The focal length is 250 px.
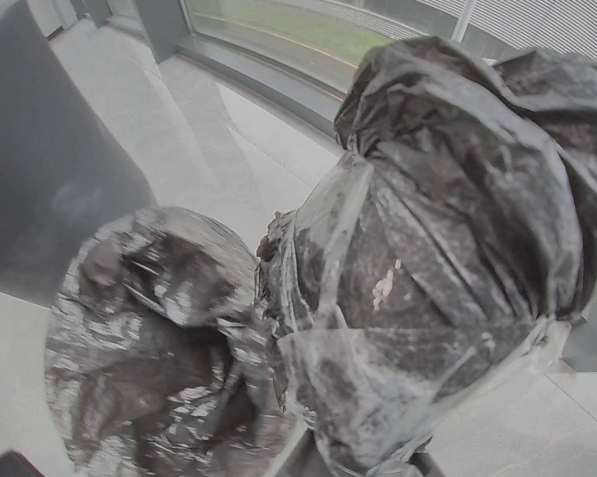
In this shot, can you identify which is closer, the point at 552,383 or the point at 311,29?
the point at 552,383

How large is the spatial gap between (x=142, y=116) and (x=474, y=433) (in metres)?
1.052

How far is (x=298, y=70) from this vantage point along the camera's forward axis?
560 millimetres

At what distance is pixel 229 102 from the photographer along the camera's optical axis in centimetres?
61.9

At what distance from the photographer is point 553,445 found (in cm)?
21.6

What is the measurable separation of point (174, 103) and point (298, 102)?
377mm

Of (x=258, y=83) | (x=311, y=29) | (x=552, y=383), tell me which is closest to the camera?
(x=552, y=383)

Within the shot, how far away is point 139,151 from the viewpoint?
58.8 centimetres

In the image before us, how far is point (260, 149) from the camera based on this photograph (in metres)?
0.536

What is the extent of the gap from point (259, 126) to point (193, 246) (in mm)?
463

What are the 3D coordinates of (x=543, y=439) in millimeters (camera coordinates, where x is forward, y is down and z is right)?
(228, 362, 417)

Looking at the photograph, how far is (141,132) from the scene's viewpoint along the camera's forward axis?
0.619 m

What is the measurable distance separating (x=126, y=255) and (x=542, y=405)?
633 mm

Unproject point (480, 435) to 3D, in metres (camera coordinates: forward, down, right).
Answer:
(0.265, 0.319, 0.276)

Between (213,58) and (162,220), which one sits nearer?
(162,220)

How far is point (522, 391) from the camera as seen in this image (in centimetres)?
27.7

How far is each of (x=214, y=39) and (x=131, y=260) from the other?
2.805ft

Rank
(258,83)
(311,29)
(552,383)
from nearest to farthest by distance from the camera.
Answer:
(552,383) → (311,29) → (258,83)

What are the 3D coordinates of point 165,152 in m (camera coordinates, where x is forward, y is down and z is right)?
(0.570, -0.202, -0.321)

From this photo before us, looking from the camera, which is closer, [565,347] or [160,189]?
[565,347]

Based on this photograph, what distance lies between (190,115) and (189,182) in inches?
8.91

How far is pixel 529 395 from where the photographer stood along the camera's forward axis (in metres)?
0.270

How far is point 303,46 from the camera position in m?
0.492
